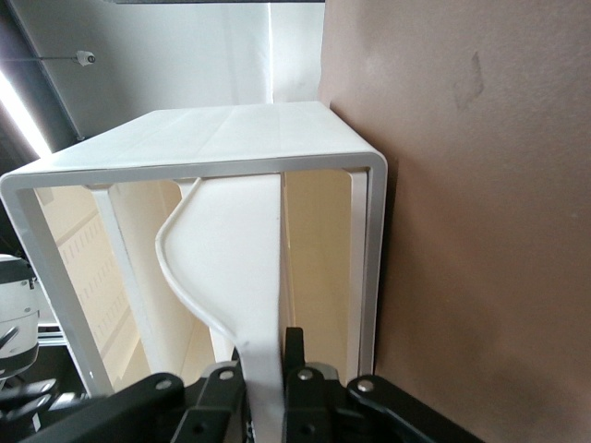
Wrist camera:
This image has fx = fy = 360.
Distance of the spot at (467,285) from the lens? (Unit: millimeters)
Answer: 179
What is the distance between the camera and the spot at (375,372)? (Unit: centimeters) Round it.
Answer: 37
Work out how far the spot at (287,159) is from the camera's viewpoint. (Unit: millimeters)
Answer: 265
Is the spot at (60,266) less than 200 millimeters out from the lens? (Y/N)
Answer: N
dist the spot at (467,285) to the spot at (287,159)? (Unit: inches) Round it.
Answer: 6
